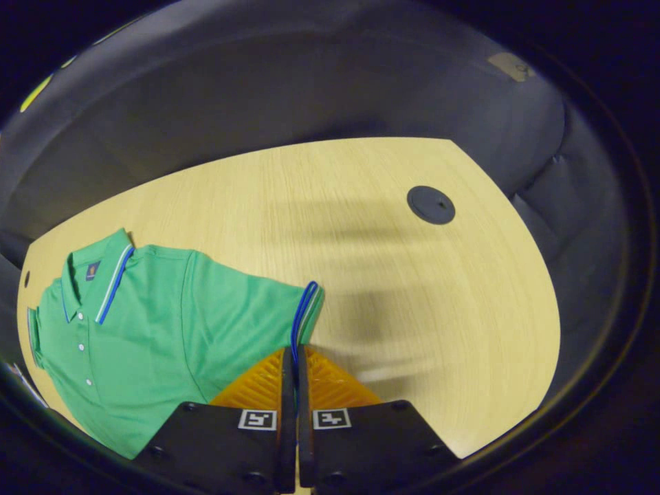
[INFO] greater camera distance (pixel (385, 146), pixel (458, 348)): pixel (385, 146)
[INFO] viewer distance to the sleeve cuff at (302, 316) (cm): 14.7
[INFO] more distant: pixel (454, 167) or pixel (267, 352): pixel (454, 167)
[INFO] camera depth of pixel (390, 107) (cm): 24.0
